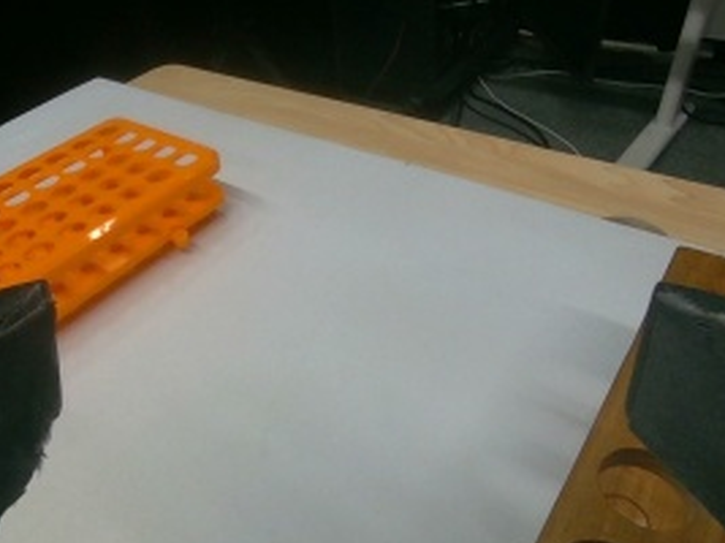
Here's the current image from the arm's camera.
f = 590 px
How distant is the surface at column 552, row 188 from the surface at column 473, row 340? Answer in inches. 7.2 inches
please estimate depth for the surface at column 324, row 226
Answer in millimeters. 395 millimeters
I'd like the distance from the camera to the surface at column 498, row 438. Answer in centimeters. 27.1 centimeters
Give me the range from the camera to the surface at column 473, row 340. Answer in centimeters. 31.3 centimeters
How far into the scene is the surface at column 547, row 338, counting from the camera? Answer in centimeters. 31.4 centimeters
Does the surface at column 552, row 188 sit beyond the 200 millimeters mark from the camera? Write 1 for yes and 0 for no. 1
